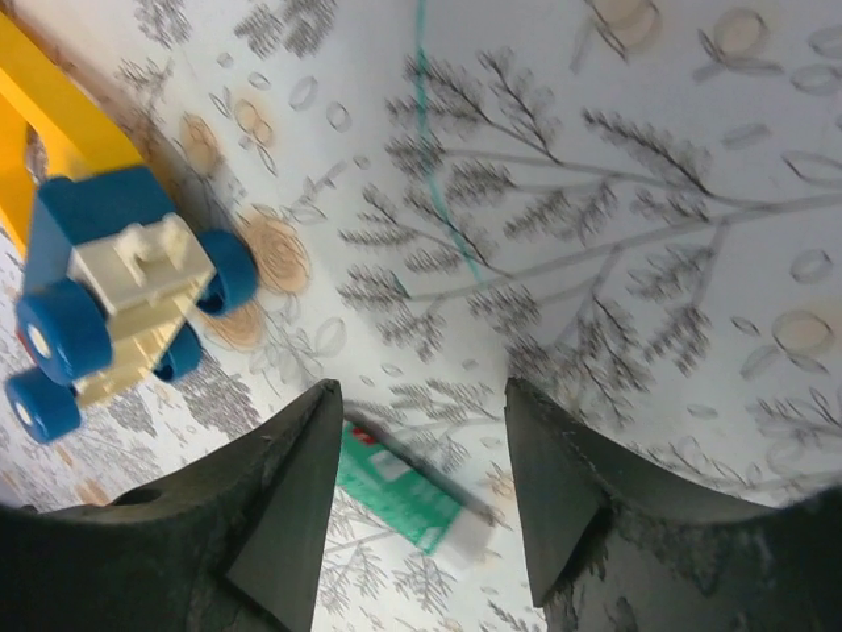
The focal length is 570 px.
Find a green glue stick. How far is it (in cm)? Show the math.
Position in the image: (419, 510)
Opposite edges: (387, 523), (423, 476)
Span in the image = √((423 - 387)² + (523 - 476)²) = 59 px
Physical span ≈ 2.0 cm
Distance from the camera = focal length × physical span / span in the image = 570 × 2.0 / 59 = 19.3 cm
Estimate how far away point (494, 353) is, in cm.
14.9
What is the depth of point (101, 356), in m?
0.152
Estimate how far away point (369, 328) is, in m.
0.170
